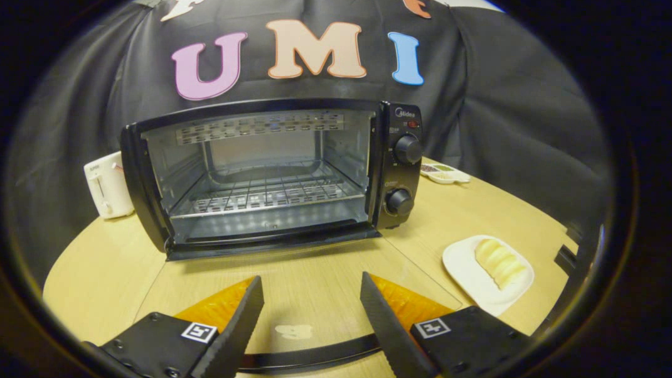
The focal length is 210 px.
Estimate the real-world distance between the spot at (486,211) and the spot at (462,234). Use cm. Reply in plain English.
12.8 centimetres
How far away does the spot at (486,211) sit from the point where this was shot in cm? Reply in plain English.
The depth is 35.3 centimetres.
Tell me the distance from the camera to the spot at (398,323). Use cm. Reply in plain English.
Somewhere near 7.4 centimetres.
the spot at (438,265) further than 10 centimetres from cam
True or false?
true
So is the spot at (278,320) further from the camera than 40 centimetres, would you say? True or false?
false
What's the camera depth reading for the spot at (384,70) in cm? Reply in plain English.
Its depth is about 66.4 centimetres.
Would the spot at (462,234) be more than 60 centimetres from the camera in this shot? True or false?
false
